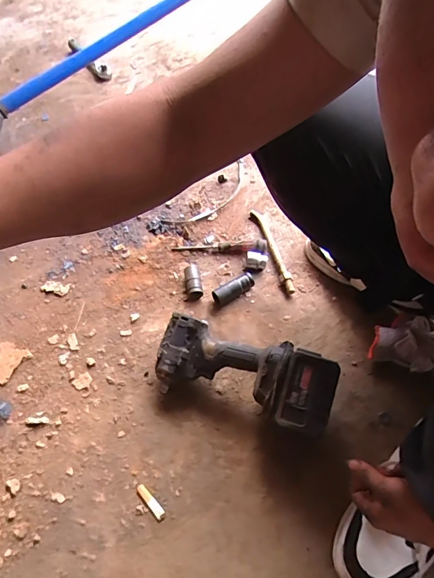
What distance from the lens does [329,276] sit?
0.755m

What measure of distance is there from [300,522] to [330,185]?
0.443 metres

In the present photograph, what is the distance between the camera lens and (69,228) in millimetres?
335

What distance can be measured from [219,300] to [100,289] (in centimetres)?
23.0

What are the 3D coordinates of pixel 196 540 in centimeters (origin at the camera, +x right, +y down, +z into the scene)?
(-2.7, 33.5, 52.5)

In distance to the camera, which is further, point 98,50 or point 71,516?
point 98,50

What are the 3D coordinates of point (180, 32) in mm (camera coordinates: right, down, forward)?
(-109, -760, 1172)

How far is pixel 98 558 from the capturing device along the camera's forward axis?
0.516 meters

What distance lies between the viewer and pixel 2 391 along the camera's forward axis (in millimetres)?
643

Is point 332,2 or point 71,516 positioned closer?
point 332,2

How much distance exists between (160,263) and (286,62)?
534mm

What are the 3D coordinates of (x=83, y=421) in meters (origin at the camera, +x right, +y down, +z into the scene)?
(-0.209, 0.206, 0.616)

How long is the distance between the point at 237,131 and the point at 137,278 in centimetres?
48.5

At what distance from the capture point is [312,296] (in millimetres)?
733

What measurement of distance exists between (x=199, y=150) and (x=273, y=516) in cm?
48.6

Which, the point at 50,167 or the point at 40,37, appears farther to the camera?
the point at 40,37

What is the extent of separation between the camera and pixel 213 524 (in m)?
0.536

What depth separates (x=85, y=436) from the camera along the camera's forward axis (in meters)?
0.603

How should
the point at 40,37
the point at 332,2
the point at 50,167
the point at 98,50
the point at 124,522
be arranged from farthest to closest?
the point at 40,37 > the point at 98,50 > the point at 124,522 > the point at 50,167 > the point at 332,2

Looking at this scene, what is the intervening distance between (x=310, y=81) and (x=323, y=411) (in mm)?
408

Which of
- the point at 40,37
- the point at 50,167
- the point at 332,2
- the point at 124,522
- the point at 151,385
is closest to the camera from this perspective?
the point at 332,2

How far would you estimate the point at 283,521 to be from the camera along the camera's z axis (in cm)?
53.8

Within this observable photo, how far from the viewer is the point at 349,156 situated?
417 mm
